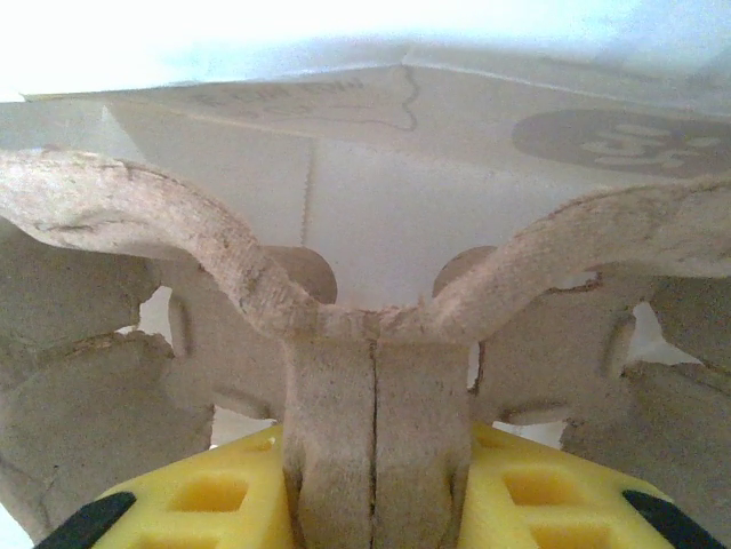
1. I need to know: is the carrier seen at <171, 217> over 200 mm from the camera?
No
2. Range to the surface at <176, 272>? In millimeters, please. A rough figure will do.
106 mm
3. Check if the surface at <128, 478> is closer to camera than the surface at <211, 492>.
No
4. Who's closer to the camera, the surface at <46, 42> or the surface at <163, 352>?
The surface at <163, 352>
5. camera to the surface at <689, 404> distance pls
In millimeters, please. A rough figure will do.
99 mm
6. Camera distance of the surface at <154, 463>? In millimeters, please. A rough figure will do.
117 mm
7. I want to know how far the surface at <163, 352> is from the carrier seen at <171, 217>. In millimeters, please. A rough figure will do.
64 mm
